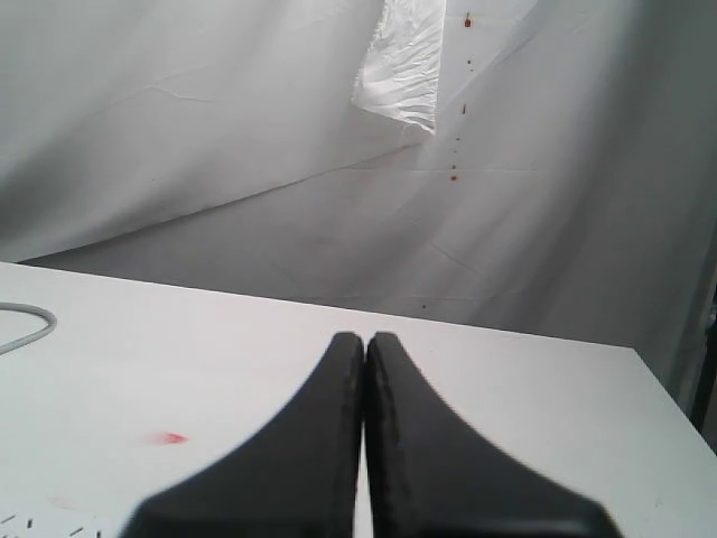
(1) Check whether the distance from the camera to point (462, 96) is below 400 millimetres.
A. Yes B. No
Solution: B.
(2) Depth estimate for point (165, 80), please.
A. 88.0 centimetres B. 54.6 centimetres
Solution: A.
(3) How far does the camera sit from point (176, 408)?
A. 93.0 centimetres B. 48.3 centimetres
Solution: B.
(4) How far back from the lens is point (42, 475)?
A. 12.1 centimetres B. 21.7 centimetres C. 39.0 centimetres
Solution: C.
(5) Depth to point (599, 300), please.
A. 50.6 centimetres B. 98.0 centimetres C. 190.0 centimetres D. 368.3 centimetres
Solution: B.
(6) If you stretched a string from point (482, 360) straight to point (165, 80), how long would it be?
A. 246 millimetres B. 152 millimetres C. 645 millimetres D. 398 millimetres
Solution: C.
